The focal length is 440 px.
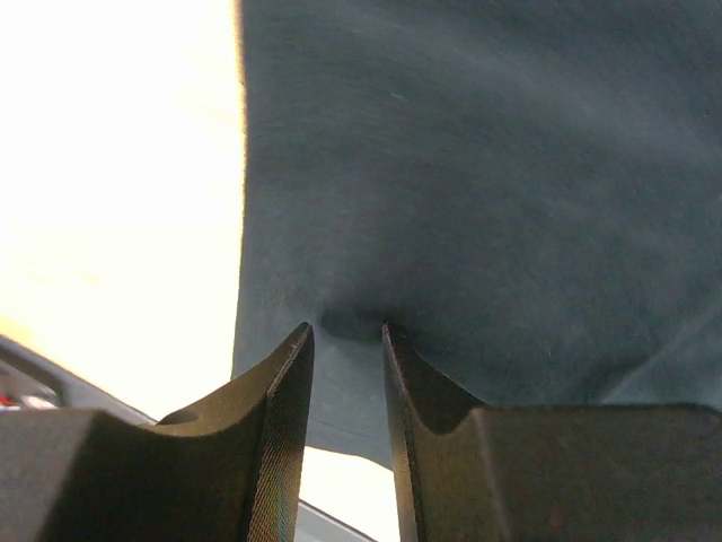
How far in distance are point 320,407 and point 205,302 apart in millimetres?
66

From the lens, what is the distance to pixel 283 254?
0.482ft

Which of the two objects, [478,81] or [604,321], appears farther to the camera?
[604,321]

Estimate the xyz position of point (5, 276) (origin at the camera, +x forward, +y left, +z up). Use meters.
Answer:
(0.219, 0.179, -0.001)

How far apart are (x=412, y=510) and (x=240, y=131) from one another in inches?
4.01

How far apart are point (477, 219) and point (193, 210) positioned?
3.58 inches

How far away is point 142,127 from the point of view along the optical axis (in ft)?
0.43

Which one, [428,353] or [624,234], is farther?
[428,353]

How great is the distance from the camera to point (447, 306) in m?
0.14

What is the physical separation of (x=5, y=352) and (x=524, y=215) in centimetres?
33.2

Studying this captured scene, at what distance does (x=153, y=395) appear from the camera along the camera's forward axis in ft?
0.80

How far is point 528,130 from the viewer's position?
101mm

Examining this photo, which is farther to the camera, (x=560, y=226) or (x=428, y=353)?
(x=428, y=353)

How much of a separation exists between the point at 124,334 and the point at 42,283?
0.151 feet

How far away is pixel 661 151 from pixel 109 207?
0.553ft

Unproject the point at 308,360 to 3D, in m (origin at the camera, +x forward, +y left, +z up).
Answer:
(0.130, 0.016, -0.026)

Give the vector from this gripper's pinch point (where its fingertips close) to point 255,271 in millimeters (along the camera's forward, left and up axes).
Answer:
(6, 32, 20)

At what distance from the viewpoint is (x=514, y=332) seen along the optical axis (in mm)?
138

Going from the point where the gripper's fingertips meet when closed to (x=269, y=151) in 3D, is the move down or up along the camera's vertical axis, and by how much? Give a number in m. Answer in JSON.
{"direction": "up", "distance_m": 0.054}

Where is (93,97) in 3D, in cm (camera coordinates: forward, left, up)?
(13.1, 8.1, 5.2)

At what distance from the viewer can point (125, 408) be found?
0.27 meters

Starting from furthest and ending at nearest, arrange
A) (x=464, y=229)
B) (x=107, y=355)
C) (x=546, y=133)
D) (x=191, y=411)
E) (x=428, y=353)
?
(x=107, y=355) > (x=428, y=353) > (x=464, y=229) > (x=546, y=133) > (x=191, y=411)

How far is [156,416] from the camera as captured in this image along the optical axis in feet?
0.86

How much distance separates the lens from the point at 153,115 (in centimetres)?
12.7

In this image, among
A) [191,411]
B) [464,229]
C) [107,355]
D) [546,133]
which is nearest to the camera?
[191,411]

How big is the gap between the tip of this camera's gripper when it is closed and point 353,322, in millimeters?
7

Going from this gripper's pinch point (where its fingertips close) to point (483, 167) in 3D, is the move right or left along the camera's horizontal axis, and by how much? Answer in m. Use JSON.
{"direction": "right", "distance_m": 0.036}
